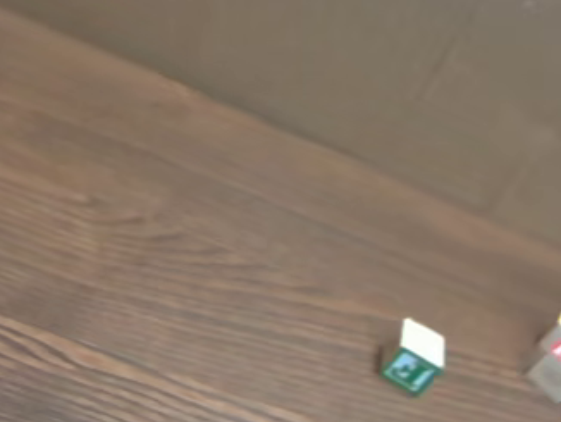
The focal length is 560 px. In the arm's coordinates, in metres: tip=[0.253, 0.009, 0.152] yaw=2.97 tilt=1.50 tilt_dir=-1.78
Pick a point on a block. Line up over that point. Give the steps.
Block: pixel (412, 364)
Where the gripper would land: below the image
Offset right in the image ≈ 0.161 m
Offset up in the image ≈ 0.180 m
Image right, in the arm's axes = (cos(yaw), sin(yaw)) = (cos(2.97), sin(2.97)) = (-0.985, 0.171)
Image up, in the arm's axes = (-sin(yaw), cos(yaw)) = (-0.171, -0.985)
Move = offset right × image right + offset up × image up = 0.161 × (-0.985, 0.171) + 0.180 × (-0.171, -0.985) = (-0.189, -0.150) m
New position = tip + move = (0.253, 0.009) + (-0.189, -0.150) = (0.064, -0.141) m
Distance to move = √((-0.189)² + (-0.150)²) = 0.241 m
Already lined up (within 0.02 m)? 0.241 ≥ 0.02, so no
